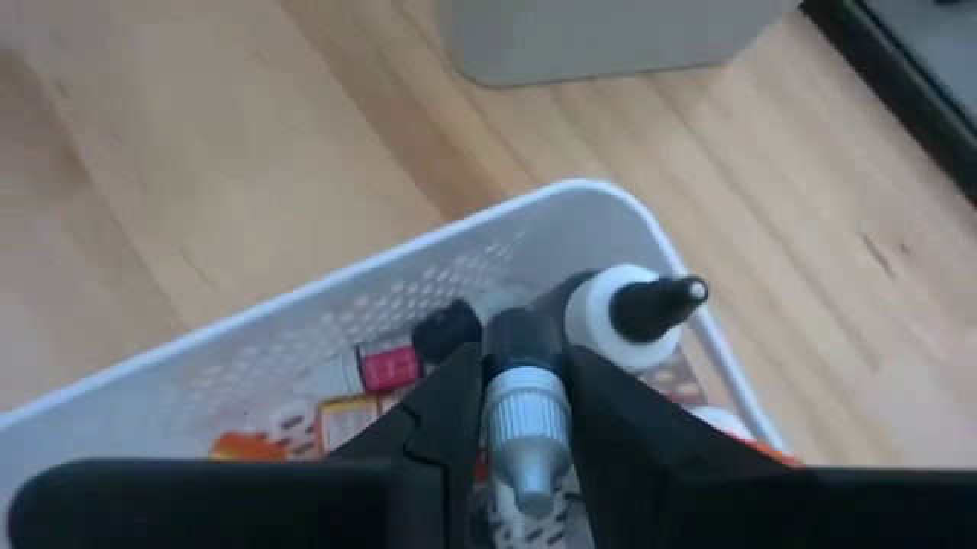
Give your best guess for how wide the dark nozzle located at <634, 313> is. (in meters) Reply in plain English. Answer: 0.012 metres
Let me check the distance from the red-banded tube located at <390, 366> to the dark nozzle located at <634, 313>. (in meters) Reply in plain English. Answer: It's about 0.096 metres.
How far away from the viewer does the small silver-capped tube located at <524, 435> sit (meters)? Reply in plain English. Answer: Approximately 0.081 metres.
